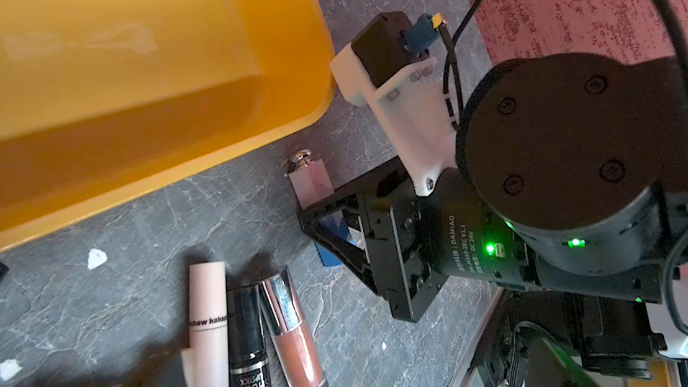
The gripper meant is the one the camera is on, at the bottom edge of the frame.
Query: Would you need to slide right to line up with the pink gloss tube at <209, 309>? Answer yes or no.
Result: No
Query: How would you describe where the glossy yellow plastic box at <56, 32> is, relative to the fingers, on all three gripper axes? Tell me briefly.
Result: 5.9 inches left, 1.4 inches up and 5.8 inches forward, gripper frame.
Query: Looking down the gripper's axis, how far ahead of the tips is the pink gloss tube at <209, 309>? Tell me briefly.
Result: About 3.7 inches.
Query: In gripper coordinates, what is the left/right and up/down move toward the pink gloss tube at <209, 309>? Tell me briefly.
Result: Shift 3.0 inches left and 3.4 inches down.
